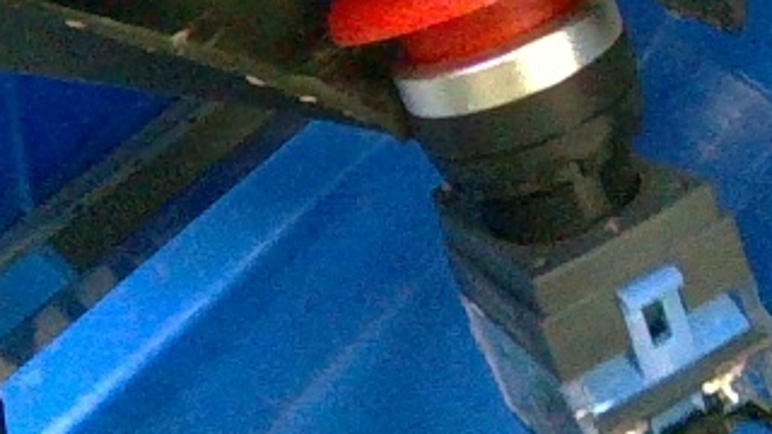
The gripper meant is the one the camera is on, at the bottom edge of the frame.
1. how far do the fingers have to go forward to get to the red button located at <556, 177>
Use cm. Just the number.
2.7
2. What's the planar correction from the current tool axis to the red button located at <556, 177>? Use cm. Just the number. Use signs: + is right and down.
2.1, -1.5
